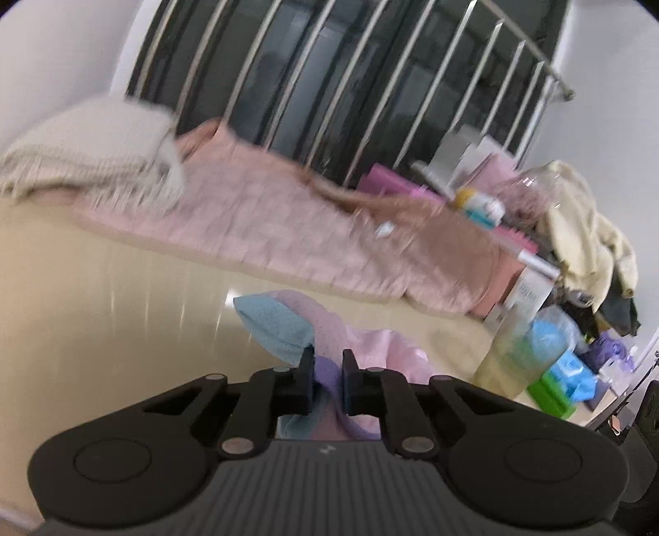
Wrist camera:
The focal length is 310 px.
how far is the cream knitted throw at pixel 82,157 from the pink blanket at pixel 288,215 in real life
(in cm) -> 38.6 cm
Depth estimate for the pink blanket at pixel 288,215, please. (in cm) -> 57.5 cm
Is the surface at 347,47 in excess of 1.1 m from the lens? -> no
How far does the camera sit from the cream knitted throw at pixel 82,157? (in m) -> 0.304 m
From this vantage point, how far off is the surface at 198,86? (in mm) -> 659 mm
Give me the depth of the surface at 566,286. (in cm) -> 56.1 cm
